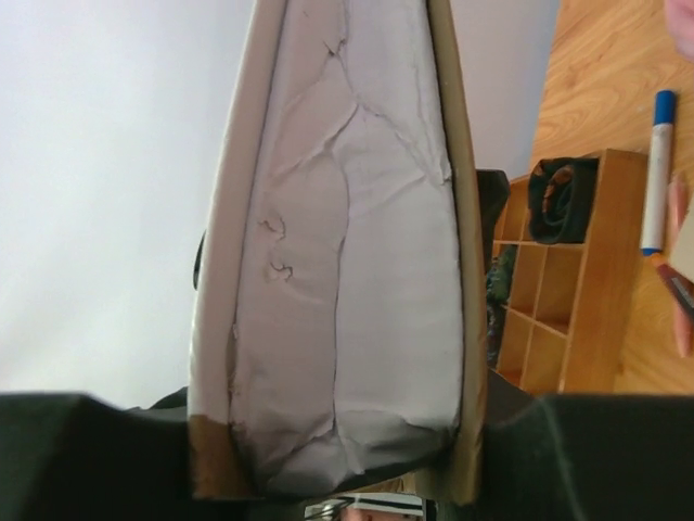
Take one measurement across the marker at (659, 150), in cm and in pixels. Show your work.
Actual span ≈ 14.2 cm
Edges: (651, 254), (665, 90)
Apparent span = √((665 - 651)² + (254 - 90)²) = 165 px
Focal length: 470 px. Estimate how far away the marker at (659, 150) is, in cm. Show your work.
Distance from the camera = focal length × actual span / apparent span = 470 × 14.2 / 165 = 40.4 cm
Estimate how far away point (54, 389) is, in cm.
78.0
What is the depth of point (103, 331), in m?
0.770
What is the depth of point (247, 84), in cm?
7.1
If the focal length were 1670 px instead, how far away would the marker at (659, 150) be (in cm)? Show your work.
Distance from the camera = focal length × actual span / apparent span = 1670 × 14.2 / 165 = 143.7 cm
